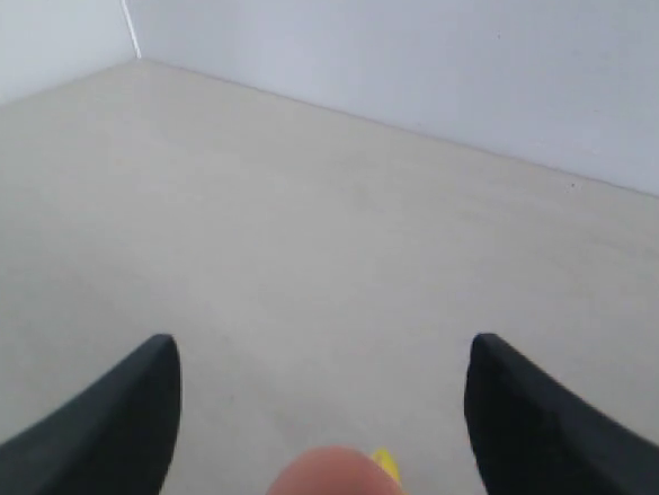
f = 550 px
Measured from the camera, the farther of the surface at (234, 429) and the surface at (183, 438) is the surface at (234, 429).
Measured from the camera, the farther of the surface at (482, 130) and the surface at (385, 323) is the surface at (482, 130).
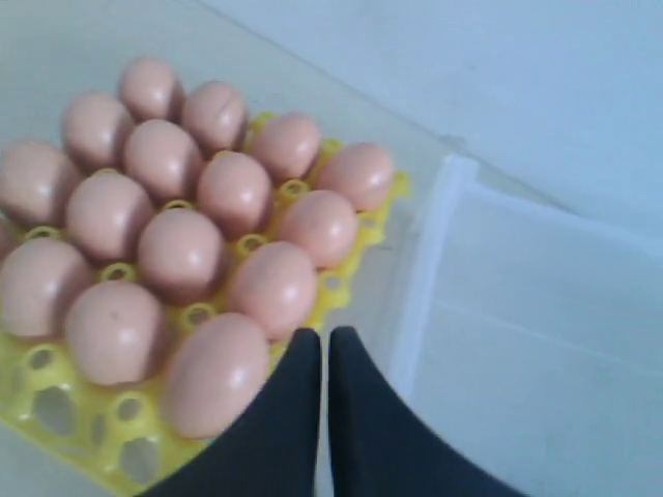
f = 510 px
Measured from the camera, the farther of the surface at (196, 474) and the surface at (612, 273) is the surface at (612, 273).
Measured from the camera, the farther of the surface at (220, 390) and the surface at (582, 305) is the surface at (582, 305).
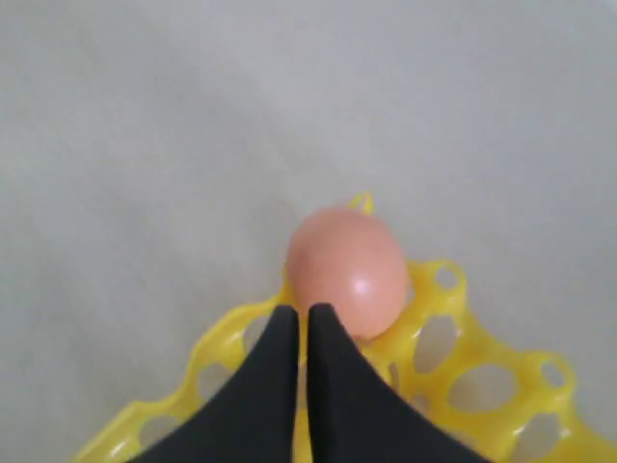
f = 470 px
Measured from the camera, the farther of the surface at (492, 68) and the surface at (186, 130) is the surface at (492, 68).
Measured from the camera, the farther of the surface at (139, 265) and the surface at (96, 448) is the surface at (139, 265).
